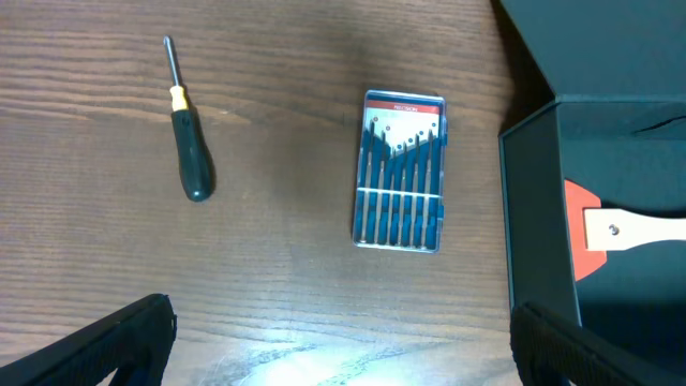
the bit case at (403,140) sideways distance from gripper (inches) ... 2 right
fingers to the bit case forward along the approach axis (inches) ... 9
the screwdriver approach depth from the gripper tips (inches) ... 8
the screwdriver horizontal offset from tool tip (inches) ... 5 left
